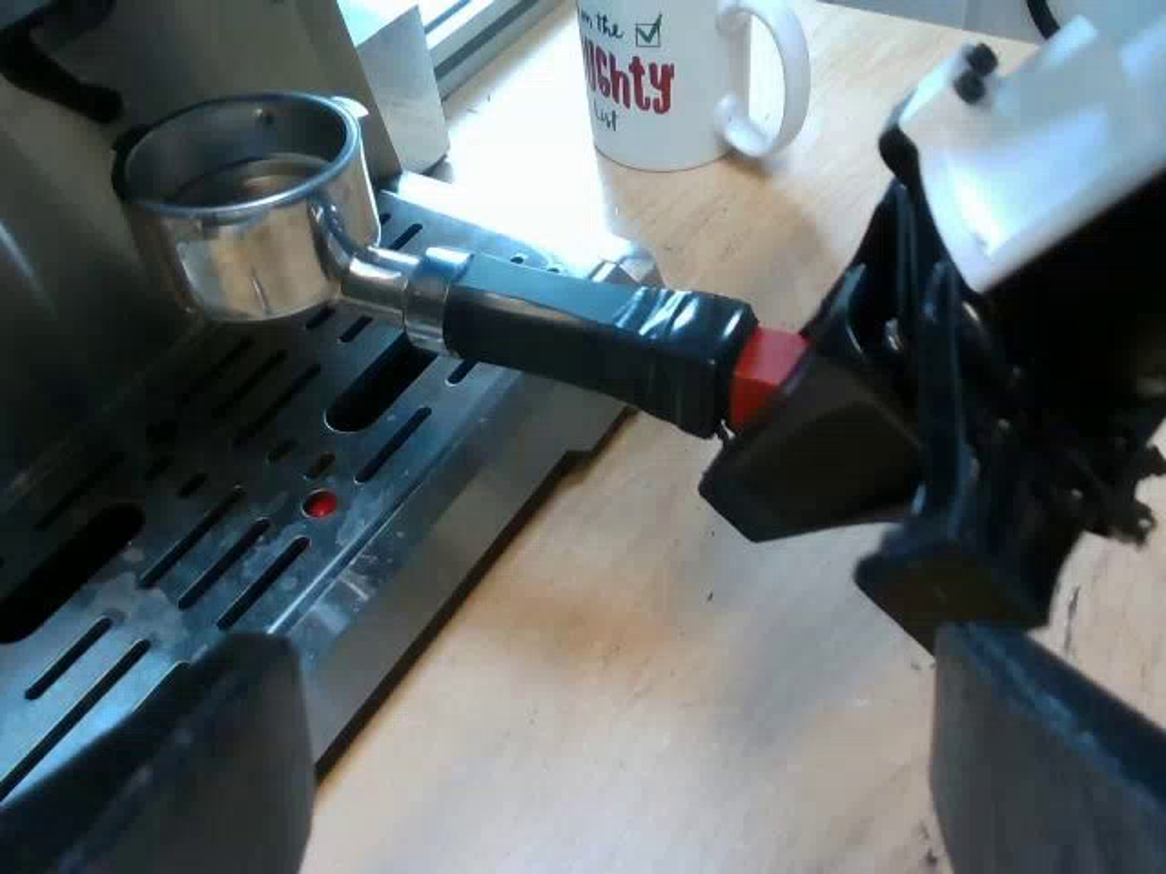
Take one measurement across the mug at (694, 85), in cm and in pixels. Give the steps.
Physical size ~ 10.6 cm
Endpoints: (587, 85), (808, 85)
Apparent size = 808 - 587 = 221 px
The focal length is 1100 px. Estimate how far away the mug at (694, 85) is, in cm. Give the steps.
Distance = focal length * physical size / apparent size = 1100 * 10.6 / 221 = 52.8 cm
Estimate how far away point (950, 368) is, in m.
0.170
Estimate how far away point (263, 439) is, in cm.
36.1
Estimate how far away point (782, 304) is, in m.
0.470
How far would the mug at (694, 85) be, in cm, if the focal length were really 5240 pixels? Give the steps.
Distance = focal length * physical size / apparent size = 5240 * 10.6 / 221 = 251.3 cm
